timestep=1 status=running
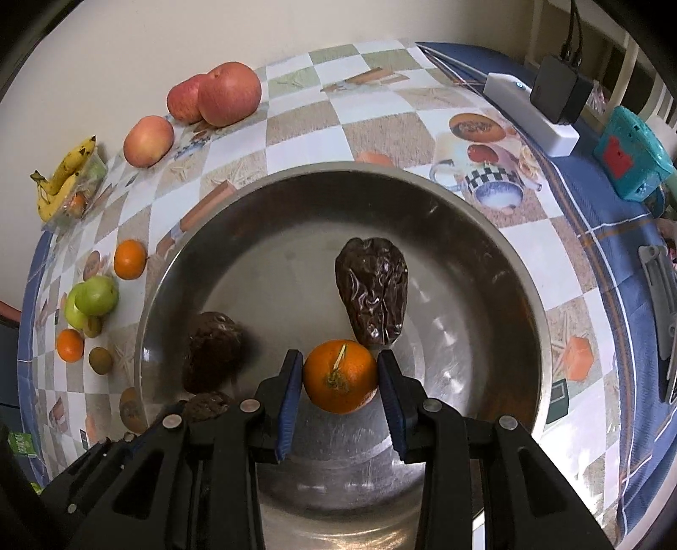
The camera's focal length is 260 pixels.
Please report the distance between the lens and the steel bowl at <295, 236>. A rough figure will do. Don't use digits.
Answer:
One hundred sixty-six millimetres
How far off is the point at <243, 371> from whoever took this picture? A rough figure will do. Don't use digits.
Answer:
One hundred forty-seven millimetres
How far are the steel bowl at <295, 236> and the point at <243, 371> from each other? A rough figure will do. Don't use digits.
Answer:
Ninety-two millimetres
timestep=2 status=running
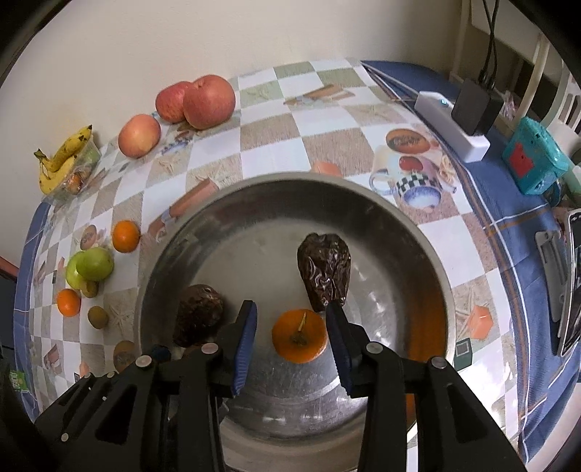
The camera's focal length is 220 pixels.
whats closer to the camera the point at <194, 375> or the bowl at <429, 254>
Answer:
The point at <194, 375>
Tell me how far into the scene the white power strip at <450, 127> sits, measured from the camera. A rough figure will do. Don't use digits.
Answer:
One hundred eighty-seven millimetres
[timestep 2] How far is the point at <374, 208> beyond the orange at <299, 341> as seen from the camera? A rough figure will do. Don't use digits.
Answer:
Twenty-nine millimetres
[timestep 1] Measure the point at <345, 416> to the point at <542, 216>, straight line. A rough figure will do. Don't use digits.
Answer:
One hundred ninety-three millimetres
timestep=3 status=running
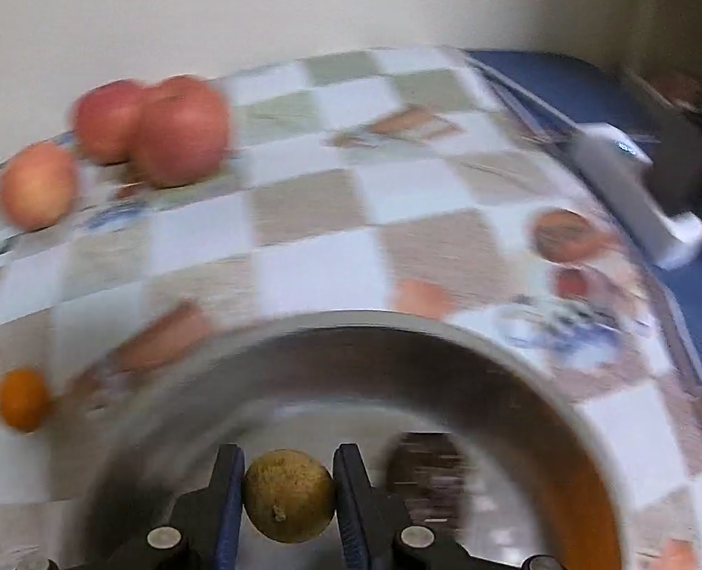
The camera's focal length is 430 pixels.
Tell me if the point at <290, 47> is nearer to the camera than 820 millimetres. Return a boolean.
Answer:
True
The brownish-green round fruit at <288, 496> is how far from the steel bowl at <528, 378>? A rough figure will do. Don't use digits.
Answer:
One hundred eleven millimetres
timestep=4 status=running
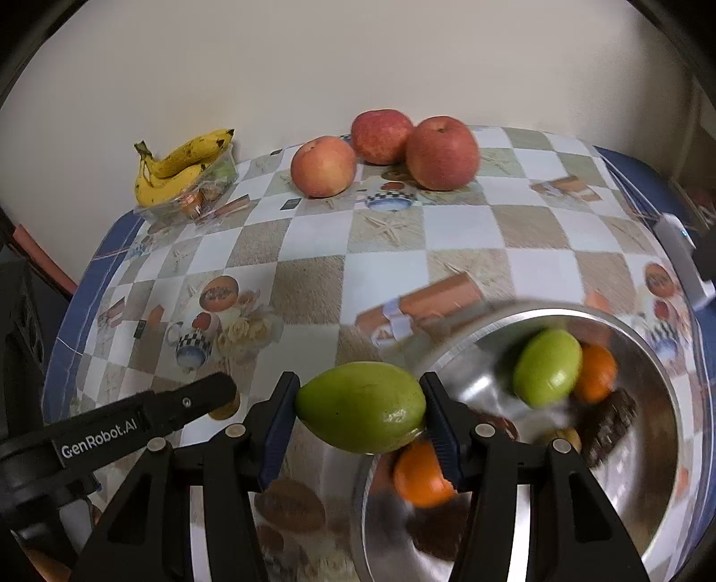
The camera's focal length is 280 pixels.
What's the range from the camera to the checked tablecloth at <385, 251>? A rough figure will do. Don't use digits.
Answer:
Two hundred twenty-two millimetres
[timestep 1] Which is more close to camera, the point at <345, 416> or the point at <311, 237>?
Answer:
The point at <345, 416>
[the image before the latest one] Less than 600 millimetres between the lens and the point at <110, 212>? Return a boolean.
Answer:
True
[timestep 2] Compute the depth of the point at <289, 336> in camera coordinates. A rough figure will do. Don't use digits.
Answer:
One hundred twenty-seven millimetres
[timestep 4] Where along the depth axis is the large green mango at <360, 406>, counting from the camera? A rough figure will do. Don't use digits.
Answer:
Ninety millimetres
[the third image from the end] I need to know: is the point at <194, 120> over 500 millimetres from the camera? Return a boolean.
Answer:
False
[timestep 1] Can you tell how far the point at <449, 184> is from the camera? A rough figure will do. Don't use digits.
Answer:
One hundred sixty millimetres
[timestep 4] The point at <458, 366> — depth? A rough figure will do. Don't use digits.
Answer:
One hundred fifty millimetres
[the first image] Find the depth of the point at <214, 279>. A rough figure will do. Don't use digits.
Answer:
One hundred sixty-three millimetres
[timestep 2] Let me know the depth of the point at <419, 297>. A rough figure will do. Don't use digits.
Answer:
One hundred thirty-seven millimetres
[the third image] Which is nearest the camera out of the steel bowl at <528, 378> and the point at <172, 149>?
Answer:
The steel bowl at <528, 378>
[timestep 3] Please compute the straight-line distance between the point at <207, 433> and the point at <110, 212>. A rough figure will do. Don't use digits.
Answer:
One hundred ninety-five millimetres
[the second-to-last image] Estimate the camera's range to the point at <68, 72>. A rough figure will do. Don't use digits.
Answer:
Three hundred twenty-three millimetres
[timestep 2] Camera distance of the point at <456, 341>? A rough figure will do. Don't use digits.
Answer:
One hundred twenty-nine millimetres
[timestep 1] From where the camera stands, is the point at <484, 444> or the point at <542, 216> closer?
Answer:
The point at <484, 444>
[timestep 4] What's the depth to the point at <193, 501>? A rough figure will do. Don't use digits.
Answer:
One hundred fifty-three millimetres
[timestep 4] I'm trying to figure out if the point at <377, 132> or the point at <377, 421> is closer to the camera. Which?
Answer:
The point at <377, 421>
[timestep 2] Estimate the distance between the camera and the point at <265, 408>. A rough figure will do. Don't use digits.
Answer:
One hundred thirty-seven millimetres
